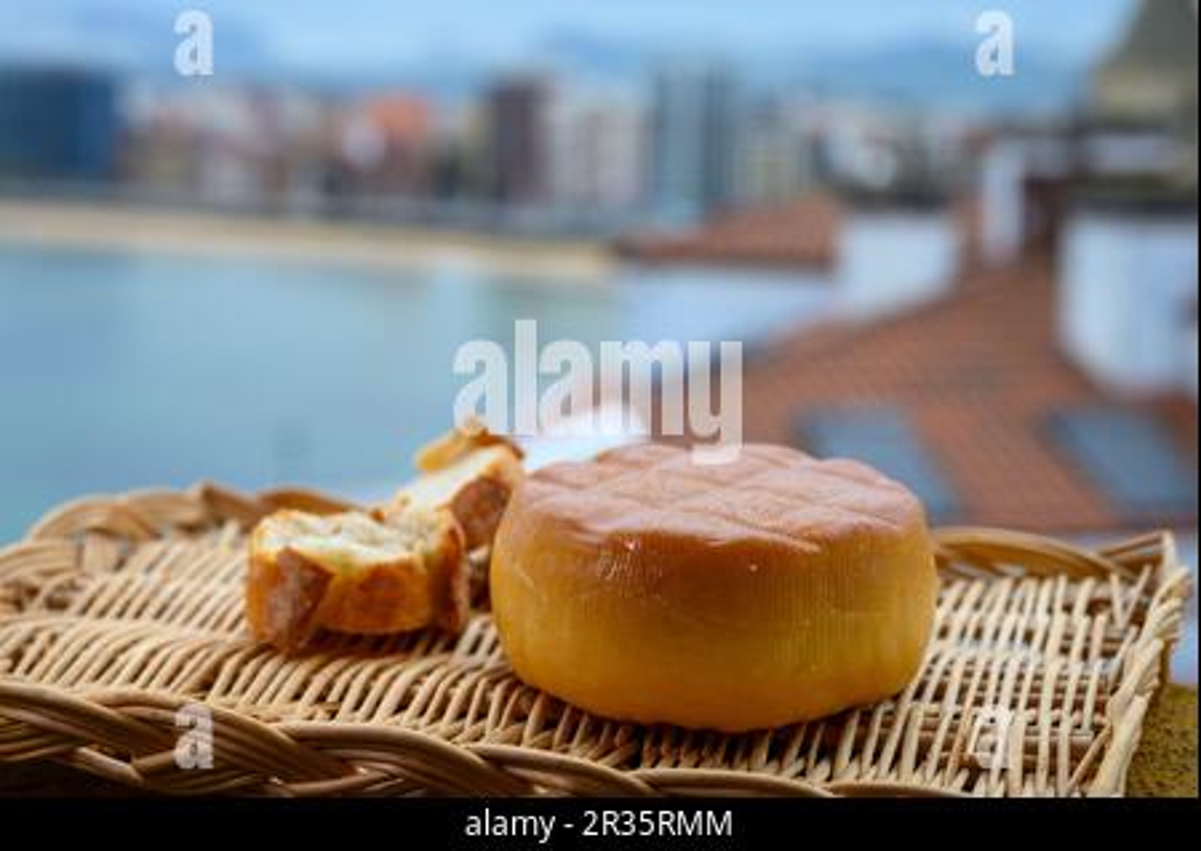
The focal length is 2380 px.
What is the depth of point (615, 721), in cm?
65.5
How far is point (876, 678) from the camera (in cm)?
66.0
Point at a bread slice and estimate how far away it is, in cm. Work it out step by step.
Location: (356, 574)
Edge pixels: (246, 582), (465, 564)
Apparent size = sqrt((465 - 246)^2 + (582 - 564)^2) = 220 px
Real size ≈ 6.5 cm
Distance from the camera = focal length * real size / apparent size = 2380 * 6.5 / 220 = 70.3 cm
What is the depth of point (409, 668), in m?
0.690
